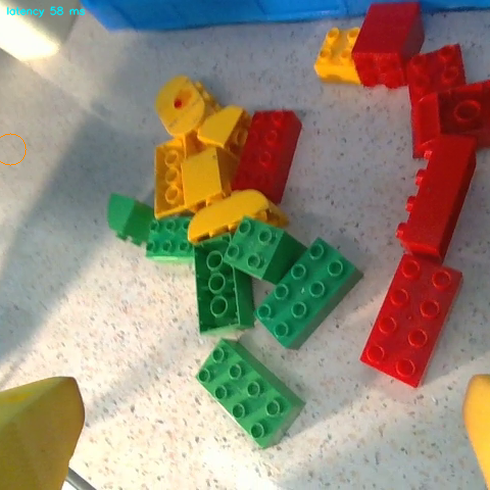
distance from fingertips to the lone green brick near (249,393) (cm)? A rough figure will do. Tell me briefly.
The lone green brick near (249,393) is 15 centimetres away.
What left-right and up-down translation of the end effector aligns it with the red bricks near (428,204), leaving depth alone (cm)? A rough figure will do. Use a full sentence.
Move 8 centimetres to the right and 0 centimetres up to align with the red bricks near (428,204).
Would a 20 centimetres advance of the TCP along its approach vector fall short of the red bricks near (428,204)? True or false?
False.
